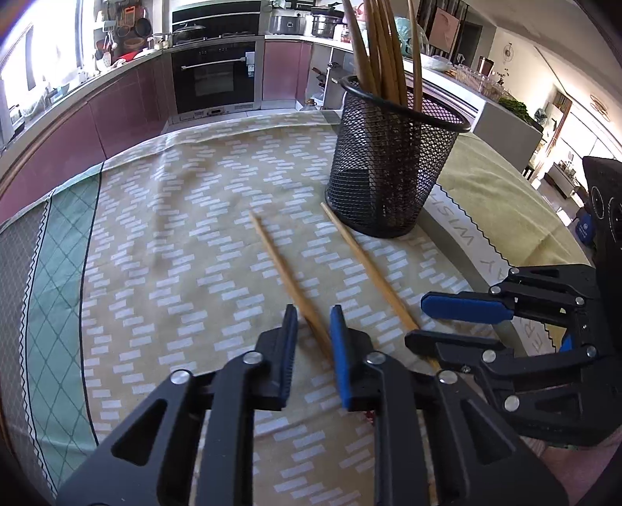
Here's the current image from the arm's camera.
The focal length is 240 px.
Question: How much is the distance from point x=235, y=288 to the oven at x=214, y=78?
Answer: I get 227.7 cm.

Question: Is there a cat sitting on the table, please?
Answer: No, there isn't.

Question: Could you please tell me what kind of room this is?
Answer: A kitchen

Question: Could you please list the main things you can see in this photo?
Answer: Mesh cup, wooden sticks, tablecloth, robot grippers, oven, kitchen cabinets

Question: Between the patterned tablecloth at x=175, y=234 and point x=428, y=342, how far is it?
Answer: My estimate is 17.5 cm.

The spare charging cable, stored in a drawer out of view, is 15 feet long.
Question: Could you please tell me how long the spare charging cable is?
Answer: The spare charging cable is 15 feet long.

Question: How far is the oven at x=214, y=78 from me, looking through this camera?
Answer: Estimated at 157.7 cm.

